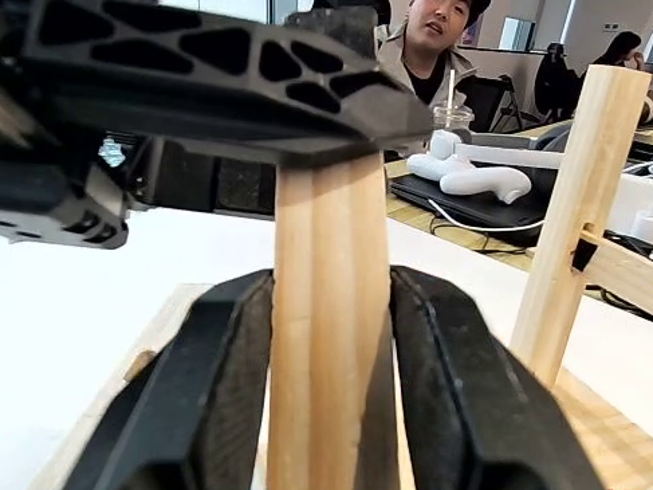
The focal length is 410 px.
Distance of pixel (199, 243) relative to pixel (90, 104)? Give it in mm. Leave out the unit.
412
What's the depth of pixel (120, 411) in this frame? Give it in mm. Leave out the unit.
61
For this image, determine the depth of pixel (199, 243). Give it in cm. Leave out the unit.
48.7
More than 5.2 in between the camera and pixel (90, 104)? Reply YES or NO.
NO.
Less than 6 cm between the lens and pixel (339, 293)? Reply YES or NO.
NO.
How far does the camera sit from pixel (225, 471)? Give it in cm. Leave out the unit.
6.4
